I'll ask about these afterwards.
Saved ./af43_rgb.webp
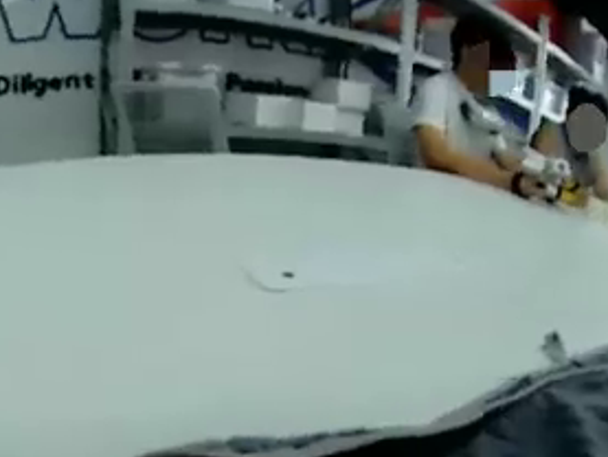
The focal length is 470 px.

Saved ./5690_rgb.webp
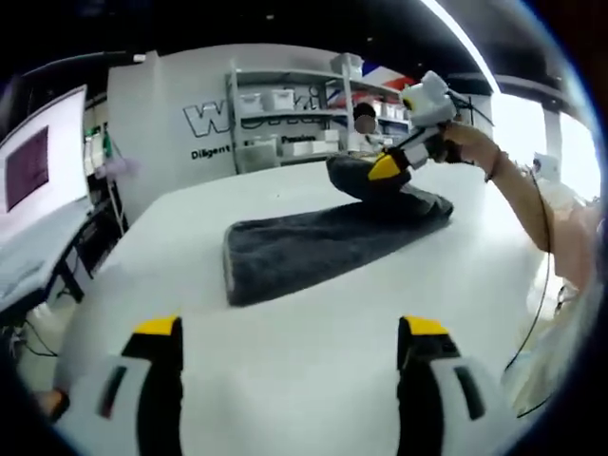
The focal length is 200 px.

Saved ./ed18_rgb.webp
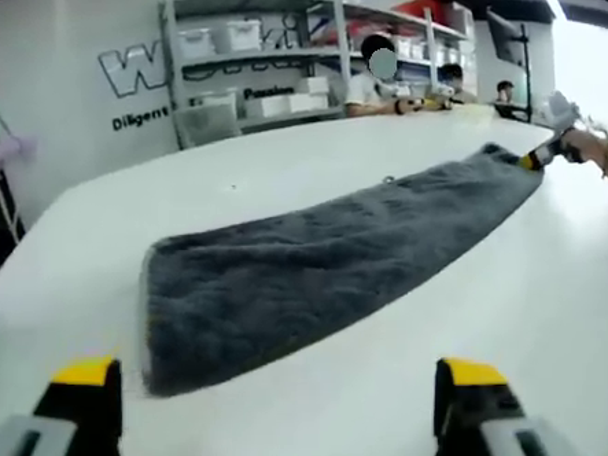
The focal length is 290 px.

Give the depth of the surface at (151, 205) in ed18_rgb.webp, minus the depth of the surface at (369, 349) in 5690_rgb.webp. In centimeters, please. 32.8 cm.
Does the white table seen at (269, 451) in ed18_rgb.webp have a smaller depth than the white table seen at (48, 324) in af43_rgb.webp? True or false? True.
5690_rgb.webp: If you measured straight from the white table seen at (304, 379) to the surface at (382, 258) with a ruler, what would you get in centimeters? Around 18.8 cm.
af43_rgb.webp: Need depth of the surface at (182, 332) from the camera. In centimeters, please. Around 26.5 cm.
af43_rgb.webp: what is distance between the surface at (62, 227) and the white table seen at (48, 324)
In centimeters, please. Around 20.0 cm.
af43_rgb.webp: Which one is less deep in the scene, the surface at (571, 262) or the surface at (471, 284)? The surface at (471, 284).
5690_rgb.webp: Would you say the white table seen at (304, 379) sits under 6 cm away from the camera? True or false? False.
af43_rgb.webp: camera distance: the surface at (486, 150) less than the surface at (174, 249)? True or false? False.
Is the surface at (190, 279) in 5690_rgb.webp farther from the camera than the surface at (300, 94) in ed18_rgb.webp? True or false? False.
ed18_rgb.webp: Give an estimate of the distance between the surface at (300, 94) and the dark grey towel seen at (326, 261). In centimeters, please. Around 235.4 cm.
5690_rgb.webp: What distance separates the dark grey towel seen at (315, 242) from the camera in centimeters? Around 27.8 cm.
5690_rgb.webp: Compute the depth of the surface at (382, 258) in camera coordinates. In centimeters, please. Around 25.3 cm.
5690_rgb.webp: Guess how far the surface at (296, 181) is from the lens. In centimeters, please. Around 72.8 cm.
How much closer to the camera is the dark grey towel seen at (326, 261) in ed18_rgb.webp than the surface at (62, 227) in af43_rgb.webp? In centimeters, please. 17.5 cm.
